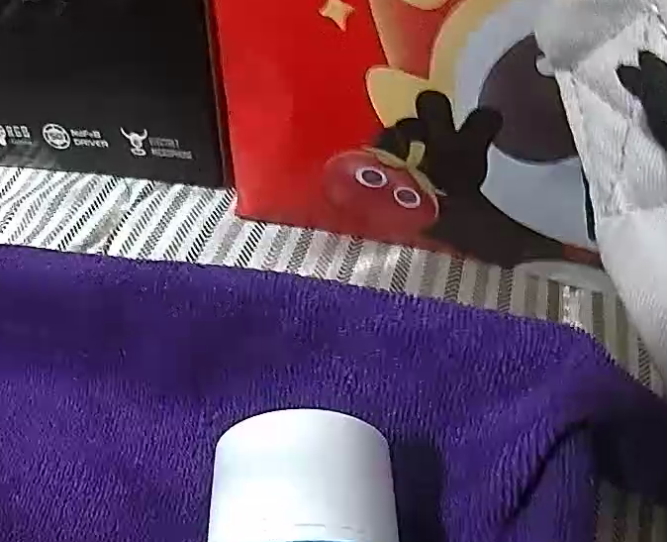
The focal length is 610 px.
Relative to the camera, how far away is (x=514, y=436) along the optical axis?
0.11 m

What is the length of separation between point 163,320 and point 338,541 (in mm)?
67

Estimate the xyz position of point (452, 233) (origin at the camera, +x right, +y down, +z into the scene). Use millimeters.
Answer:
(33, -11, 169)

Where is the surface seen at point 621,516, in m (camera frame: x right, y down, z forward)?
(0.075, 0.058, 0.133)

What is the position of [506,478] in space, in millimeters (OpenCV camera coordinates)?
(34, 39, 110)

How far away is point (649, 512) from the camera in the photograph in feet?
0.44

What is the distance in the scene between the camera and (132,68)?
7.20 inches

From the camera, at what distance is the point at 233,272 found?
132 mm

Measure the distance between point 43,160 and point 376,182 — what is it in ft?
0.45

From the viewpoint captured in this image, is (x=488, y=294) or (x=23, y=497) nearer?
(x=23, y=497)

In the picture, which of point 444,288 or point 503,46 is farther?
point 444,288

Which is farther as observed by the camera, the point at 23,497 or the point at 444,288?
the point at 444,288

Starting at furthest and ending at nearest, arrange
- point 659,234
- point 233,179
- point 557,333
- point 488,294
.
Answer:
point 233,179 > point 488,294 > point 557,333 > point 659,234

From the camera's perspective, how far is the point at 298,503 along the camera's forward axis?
0.298 ft

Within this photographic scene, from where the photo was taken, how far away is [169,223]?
0.659 ft

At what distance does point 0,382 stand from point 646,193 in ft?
0.51

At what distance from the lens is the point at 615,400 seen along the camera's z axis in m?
0.11

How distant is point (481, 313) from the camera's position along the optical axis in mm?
124

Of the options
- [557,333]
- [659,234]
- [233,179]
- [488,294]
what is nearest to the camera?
[659,234]

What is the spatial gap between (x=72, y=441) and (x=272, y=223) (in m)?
0.10

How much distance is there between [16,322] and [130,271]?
1.44 inches

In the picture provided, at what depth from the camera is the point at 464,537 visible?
0.11m

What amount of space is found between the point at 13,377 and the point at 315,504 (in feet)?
0.33
